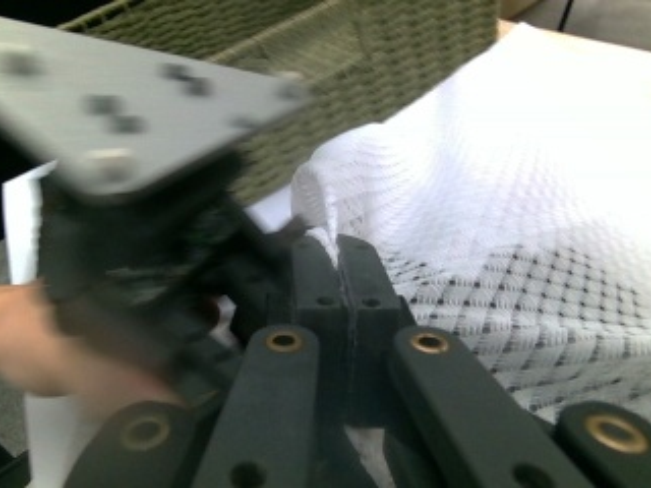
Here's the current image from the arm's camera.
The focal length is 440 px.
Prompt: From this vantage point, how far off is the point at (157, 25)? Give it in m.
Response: The point at (157, 25) sits about 0.474 m away.

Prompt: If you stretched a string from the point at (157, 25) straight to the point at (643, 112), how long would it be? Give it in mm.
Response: 460 mm

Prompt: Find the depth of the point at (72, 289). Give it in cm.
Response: Around 12.2 cm.

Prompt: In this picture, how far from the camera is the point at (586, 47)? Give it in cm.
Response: It's 41.3 cm away.

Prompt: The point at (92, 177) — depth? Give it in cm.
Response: Roughly 8.3 cm from the viewpoint.

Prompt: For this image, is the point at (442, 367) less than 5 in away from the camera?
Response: yes

